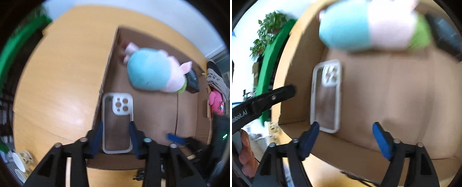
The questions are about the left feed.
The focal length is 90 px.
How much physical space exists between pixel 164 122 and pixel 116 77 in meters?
0.188

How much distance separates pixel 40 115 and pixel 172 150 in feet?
0.933

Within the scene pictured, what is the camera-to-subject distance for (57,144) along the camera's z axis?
6.2 cm

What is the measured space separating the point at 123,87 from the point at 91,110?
0.322 ft

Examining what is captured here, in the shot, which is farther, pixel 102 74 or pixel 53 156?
pixel 102 74

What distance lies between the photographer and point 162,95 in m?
0.235

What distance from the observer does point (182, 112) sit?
234mm

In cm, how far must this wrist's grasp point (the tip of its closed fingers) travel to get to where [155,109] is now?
14.6

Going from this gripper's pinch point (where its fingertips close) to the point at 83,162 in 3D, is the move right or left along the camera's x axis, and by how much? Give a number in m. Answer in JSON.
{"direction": "left", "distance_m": 0.022}

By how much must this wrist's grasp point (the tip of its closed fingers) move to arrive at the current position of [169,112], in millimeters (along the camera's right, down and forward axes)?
(164, 16, 95)

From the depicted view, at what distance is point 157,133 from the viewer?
20.7 centimetres

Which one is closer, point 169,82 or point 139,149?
point 139,149

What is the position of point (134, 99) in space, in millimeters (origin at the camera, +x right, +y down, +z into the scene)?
(51, 9, 221)

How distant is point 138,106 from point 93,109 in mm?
111

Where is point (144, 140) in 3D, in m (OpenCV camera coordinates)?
(0.029, 0.044, 0.077)

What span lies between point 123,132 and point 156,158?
0.505 feet

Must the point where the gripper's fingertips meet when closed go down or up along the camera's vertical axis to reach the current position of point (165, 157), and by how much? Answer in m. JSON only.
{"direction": "down", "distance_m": 0.023}

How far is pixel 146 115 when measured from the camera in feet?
0.706

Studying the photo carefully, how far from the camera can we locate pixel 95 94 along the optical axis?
0.209m

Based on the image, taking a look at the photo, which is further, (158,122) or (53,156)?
(158,122)

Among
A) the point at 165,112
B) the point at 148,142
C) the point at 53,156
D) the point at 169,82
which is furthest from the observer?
the point at 165,112

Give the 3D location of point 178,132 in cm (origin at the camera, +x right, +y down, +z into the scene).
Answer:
(20.7, 11.9, 21.5)

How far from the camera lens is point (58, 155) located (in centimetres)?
4.9

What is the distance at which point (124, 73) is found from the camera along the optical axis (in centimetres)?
23.2

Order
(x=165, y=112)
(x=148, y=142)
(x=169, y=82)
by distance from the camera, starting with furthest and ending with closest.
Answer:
(x=165, y=112)
(x=169, y=82)
(x=148, y=142)

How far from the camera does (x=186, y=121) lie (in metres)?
0.228

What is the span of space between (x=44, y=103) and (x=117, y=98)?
0.204 m
